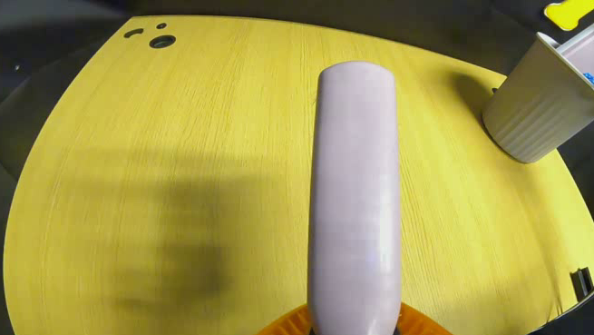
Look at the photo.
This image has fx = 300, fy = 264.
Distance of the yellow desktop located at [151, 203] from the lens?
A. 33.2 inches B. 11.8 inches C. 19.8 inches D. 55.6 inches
B
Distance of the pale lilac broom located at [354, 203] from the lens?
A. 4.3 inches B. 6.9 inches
A
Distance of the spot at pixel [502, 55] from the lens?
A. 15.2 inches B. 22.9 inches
B
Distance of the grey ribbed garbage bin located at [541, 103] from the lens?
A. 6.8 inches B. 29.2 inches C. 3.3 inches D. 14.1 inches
D
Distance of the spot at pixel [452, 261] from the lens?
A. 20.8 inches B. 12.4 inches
B
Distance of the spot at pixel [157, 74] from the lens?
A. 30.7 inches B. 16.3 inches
B
